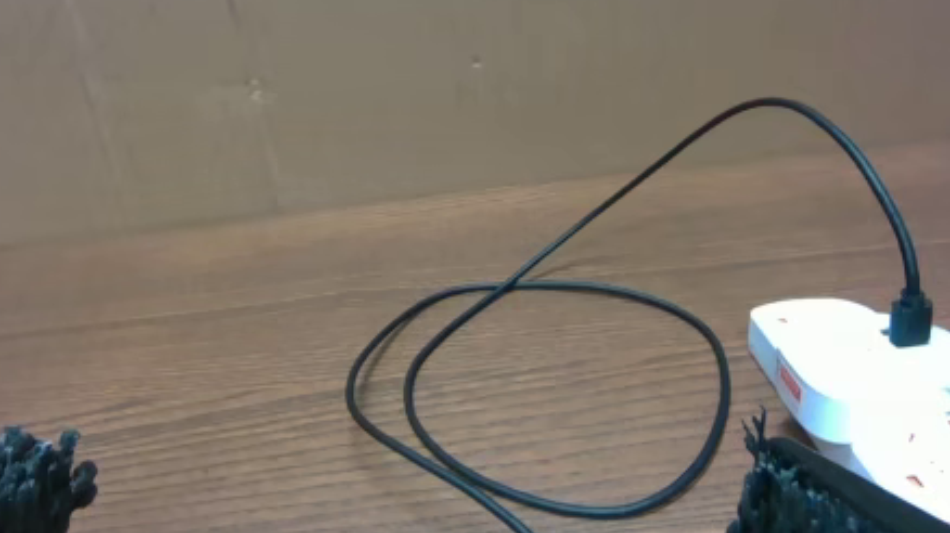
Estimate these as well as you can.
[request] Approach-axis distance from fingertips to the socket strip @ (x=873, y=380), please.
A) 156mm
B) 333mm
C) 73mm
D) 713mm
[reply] A
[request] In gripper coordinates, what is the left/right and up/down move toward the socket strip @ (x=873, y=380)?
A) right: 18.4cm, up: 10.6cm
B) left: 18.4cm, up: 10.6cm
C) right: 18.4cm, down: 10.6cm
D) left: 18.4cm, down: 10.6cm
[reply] C
